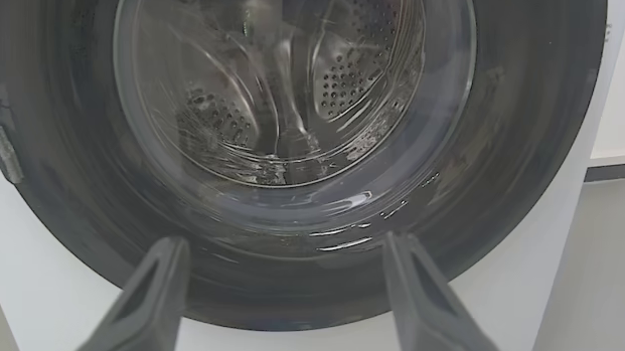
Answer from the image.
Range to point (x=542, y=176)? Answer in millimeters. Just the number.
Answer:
449
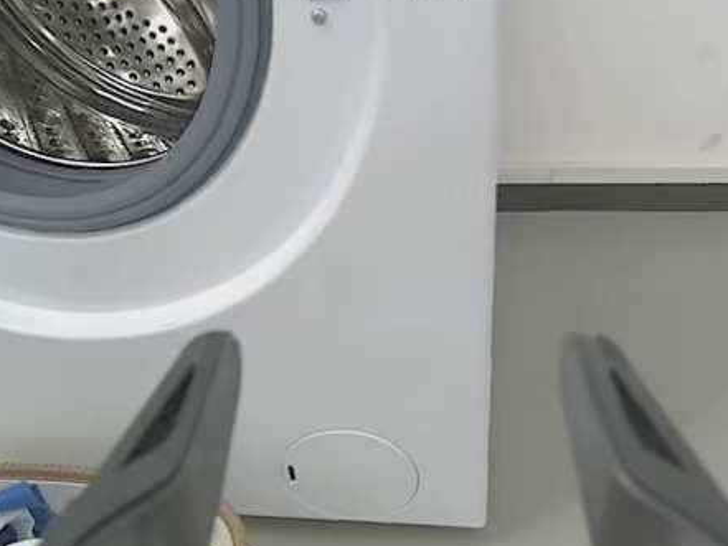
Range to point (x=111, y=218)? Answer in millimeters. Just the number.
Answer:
565
